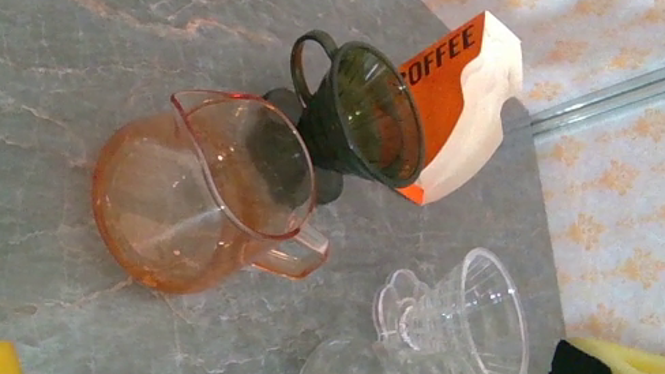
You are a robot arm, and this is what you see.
Filling the blank in 'the orange pitcher is to the ___ of the dark green dripper', which word makes it false, left or right?
Answer: right
Horizontally speaking, is the dark green dripper between the orange pitcher and the right edge of the image?
Answer: yes
Swinging the camera to the right, is the filter box near (461, 105) lost from view earlier or later than the middle of the current shot?
Answer: later
Lowering the maximum range of a depth filter until one of the orange pitcher or the dark green dripper is dropped, which goes first?
Answer: the dark green dripper
Does the left half of the photo contain less or more of the filter box near (461, 105) than the right half?
Answer: less
Turn the image a quarter turn anticlockwise: which of the orange pitcher or the dark green dripper is then nearer the left-hand edge?
Answer: the dark green dripper
